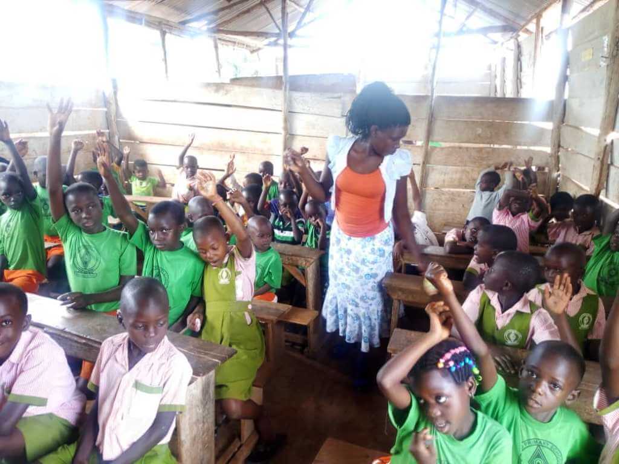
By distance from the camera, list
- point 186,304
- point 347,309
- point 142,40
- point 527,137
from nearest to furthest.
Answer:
point 186,304 < point 347,309 < point 527,137 < point 142,40

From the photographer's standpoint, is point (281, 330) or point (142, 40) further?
point (142, 40)

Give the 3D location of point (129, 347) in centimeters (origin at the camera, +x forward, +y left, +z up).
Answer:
(165, 67, -43)

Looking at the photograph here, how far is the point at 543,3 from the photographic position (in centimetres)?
541

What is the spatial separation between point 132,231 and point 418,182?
4.29 m

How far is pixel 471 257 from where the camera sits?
10.2 ft

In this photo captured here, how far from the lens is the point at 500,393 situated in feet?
4.89

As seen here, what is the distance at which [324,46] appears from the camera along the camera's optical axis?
8422 mm

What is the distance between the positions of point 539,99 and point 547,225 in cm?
223

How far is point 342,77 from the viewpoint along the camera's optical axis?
21.0ft

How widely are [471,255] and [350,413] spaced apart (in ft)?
4.52

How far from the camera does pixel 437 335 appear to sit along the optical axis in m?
1.36

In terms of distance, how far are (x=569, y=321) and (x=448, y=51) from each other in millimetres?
9639

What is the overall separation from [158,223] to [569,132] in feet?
14.0

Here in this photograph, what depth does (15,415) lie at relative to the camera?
150cm

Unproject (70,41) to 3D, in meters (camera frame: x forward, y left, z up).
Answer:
(5.99, 3.26, 2.59)

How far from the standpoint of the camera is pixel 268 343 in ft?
8.96

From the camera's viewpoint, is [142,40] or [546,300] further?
[142,40]

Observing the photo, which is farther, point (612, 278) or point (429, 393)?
point (612, 278)

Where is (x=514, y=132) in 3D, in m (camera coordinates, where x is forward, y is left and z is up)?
(5.40, -2.52, 1.22)

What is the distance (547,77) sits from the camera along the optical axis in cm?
595

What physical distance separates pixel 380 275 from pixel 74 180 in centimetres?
301

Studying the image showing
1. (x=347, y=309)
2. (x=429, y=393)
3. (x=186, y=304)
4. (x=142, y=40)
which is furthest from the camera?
(x=142, y=40)
